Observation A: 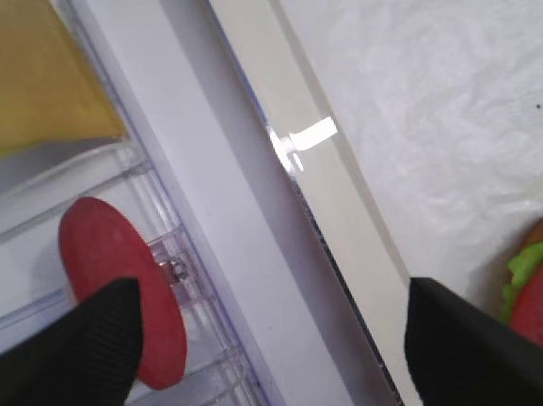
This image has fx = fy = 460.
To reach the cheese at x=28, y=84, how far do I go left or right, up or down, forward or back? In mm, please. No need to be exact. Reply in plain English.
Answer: The cheese at x=28, y=84 is 100 millimetres to the left, 46 millimetres up and 93 millimetres forward.
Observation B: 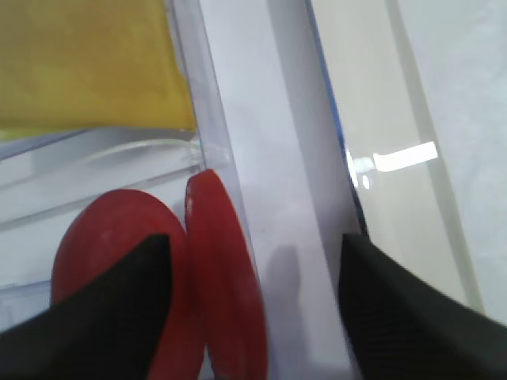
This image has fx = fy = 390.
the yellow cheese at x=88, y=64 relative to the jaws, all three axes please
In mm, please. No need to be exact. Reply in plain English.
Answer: 62 millimetres to the left, 55 millimetres up and 46 millimetres forward, relative to the hand.
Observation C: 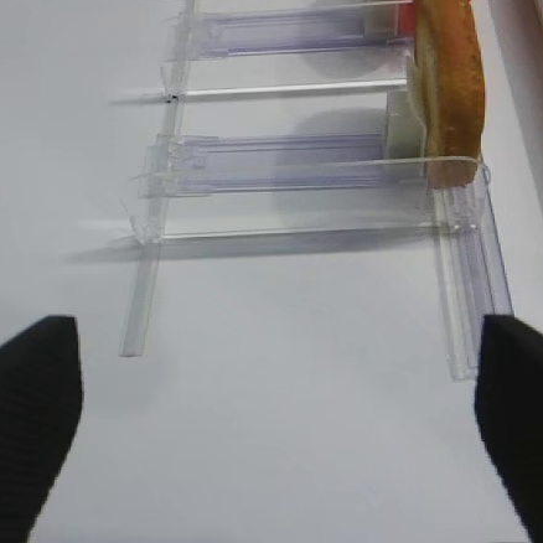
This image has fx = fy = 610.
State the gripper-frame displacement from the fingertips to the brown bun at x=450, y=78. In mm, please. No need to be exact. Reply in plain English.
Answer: Move the gripper 73 millimetres to the right, 31 millimetres up and 157 millimetres forward.
